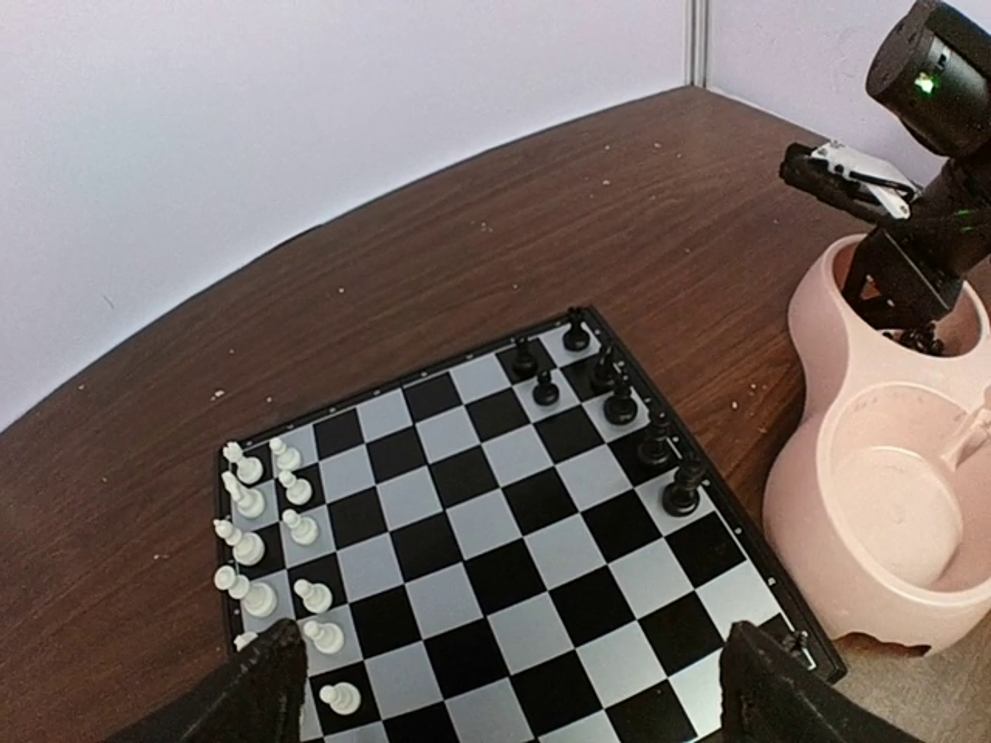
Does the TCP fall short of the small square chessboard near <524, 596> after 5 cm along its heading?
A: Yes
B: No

A: Yes

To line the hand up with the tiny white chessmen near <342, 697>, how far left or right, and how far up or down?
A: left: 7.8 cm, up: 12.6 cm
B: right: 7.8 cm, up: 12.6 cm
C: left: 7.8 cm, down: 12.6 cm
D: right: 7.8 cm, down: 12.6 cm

C: left: 7.8 cm, down: 12.6 cm

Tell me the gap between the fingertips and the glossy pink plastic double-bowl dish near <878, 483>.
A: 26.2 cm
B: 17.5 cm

A: 26.2 cm

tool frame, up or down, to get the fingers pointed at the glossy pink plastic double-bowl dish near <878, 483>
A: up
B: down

B: down

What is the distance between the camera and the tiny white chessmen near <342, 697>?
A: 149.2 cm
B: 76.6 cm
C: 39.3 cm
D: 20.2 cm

D: 20.2 cm

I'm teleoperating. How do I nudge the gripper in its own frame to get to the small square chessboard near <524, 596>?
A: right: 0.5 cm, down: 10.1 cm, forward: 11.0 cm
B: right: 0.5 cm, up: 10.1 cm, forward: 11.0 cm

A: right: 0.5 cm, down: 10.1 cm, forward: 11.0 cm

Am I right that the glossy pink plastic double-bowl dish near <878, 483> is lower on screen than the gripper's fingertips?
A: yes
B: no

B: no

